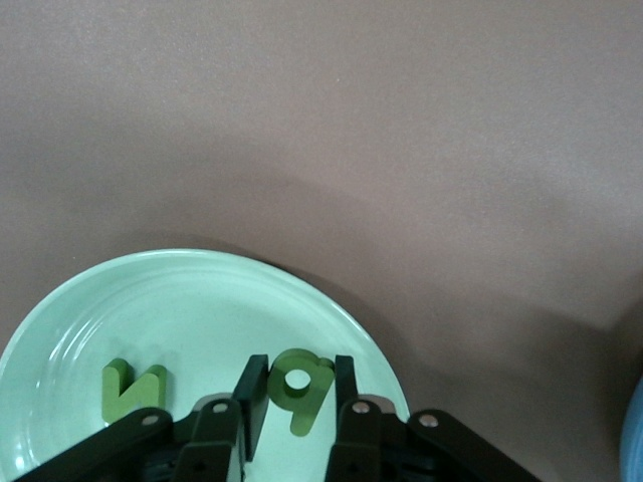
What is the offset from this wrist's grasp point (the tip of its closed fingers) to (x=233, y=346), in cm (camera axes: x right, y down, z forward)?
(-3.5, -1.2, 2.7)

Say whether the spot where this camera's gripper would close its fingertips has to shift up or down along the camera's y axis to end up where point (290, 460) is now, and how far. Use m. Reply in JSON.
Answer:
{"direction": "down", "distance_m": 0.050}

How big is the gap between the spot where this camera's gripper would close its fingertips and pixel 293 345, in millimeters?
28

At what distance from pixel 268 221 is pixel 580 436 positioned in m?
0.194

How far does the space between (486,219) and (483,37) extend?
78mm

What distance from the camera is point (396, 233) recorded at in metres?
0.182

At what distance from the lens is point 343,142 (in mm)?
175

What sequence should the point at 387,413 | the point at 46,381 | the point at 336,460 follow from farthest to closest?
the point at 46,381
the point at 387,413
the point at 336,460

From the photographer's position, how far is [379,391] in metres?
0.178

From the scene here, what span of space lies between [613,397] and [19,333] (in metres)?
0.282

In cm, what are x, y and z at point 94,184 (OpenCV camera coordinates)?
(-10.9, -2.9, 18.3)

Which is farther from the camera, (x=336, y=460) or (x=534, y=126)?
(x=534, y=126)

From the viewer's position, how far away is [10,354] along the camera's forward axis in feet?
0.560

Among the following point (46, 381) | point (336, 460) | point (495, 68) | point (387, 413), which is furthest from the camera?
point (46, 381)

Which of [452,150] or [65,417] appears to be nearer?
[452,150]

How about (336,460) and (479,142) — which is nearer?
(336,460)

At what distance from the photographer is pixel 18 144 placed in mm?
181

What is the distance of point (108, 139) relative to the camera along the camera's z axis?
0.179 m

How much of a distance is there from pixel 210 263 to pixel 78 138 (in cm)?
8.8

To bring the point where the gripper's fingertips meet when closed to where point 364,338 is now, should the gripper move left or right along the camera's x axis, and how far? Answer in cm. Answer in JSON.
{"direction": "right", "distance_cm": 2.7}

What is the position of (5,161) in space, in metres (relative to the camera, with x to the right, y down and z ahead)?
(-0.151, -0.040, 0.183)

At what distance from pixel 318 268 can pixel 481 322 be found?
84 millimetres

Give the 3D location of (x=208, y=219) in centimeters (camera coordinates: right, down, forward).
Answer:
(-5.5, -1.2, 18.4)

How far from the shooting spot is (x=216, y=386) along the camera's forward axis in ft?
0.644

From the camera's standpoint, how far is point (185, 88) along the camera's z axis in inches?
6.82

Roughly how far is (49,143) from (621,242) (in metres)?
0.270

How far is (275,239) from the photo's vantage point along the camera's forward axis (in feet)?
0.607
